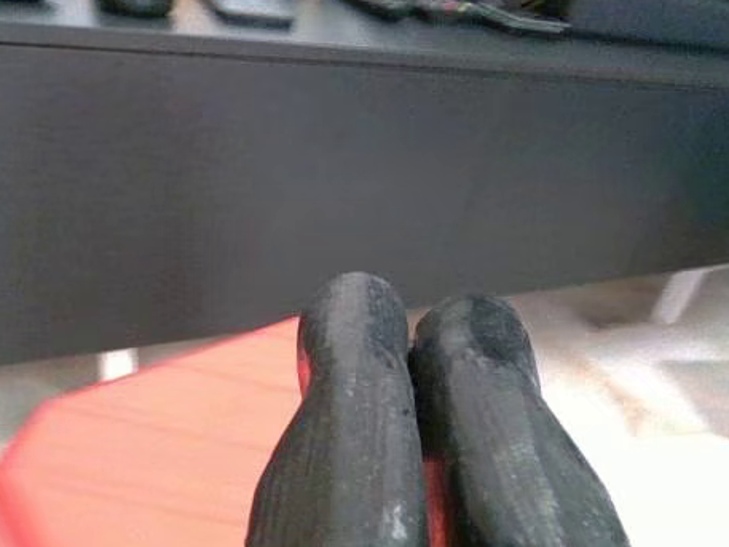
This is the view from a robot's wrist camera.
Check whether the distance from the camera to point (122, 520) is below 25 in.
yes

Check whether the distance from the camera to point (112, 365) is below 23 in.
no

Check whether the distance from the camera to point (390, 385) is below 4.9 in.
yes

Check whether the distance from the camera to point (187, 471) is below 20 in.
yes

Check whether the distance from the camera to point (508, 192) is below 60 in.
yes

